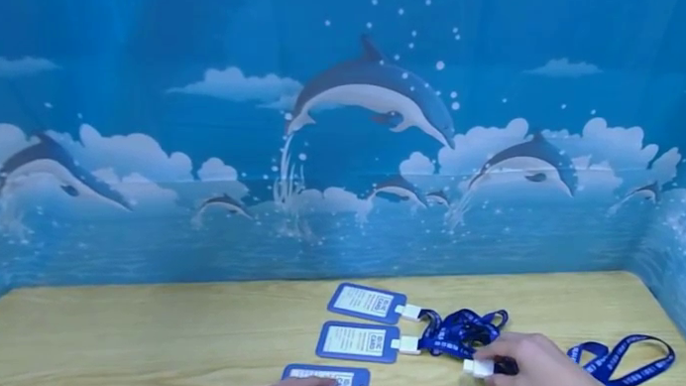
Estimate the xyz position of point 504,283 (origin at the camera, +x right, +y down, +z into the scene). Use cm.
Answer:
(26.9, 16.6, 74.7)

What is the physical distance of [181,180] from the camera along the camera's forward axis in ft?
2.022

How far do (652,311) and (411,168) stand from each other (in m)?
0.470

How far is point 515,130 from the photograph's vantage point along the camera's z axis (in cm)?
56.5

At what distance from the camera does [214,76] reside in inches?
20.86

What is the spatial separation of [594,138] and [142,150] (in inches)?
21.63

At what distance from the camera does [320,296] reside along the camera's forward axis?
731 mm

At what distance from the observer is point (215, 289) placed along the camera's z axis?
29.87 inches

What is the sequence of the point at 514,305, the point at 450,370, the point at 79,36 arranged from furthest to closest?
the point at 514,305 > the point at 450,370 > the point at 79,36

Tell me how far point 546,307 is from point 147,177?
0.590 meters

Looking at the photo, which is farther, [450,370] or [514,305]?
[514,305]

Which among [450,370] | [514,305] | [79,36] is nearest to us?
[79,36]

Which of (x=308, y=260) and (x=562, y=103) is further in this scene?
(x=308, y=260)

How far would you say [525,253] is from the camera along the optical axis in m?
0.722

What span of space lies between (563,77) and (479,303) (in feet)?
1.261

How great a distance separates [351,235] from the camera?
686 millimetres

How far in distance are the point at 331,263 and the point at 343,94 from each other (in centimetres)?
30.9

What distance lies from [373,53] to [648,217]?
0.514 meters

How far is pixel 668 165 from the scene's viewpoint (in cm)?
60.3

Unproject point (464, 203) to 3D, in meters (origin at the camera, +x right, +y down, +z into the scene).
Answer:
(0.168, 0.015, 0.637)

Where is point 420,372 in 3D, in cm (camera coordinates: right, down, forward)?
(10.1, 26.2, 59.8)

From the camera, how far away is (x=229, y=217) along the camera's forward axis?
0.662 m

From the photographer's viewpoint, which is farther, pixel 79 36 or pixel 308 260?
pixel 308 260
